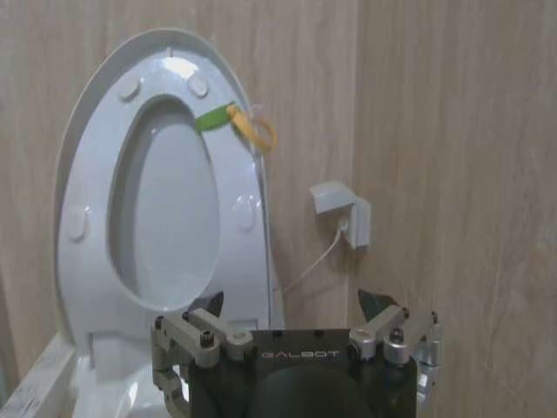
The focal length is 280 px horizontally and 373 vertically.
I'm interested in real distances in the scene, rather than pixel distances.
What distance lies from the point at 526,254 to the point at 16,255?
1.176 m

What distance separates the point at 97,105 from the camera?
51.6 cm

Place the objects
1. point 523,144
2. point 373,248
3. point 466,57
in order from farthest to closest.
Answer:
point 373,248, point 466,57, point 523,144

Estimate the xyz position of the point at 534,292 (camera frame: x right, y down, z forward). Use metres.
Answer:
(0.308, 0.069, 0.339)

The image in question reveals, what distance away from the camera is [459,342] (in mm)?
459

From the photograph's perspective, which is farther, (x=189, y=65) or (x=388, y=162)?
(x=388, y=162)

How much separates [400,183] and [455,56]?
217mm

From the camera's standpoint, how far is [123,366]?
1.687 ft

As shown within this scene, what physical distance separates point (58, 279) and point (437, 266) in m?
0.673

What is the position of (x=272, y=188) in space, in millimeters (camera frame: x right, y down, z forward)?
(-26, -64, 870)

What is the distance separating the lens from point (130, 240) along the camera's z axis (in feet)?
1.804

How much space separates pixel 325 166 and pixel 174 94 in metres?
0.494

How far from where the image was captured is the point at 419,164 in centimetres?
55.5

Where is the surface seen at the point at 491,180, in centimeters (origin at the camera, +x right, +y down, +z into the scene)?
(29.9, -3.8, 39.7)

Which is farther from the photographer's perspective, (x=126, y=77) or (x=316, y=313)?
(x=316, y=313)

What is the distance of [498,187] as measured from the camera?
38.6 centimetres

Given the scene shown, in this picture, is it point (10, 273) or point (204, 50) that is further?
point (10, 273)

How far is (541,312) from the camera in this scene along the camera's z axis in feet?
1.091

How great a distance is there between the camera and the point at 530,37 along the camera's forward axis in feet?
1.123

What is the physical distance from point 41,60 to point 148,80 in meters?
0.470

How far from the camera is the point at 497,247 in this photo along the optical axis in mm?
389

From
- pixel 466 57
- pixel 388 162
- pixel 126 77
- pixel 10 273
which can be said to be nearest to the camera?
pixel 466 57

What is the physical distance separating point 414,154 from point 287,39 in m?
0.450
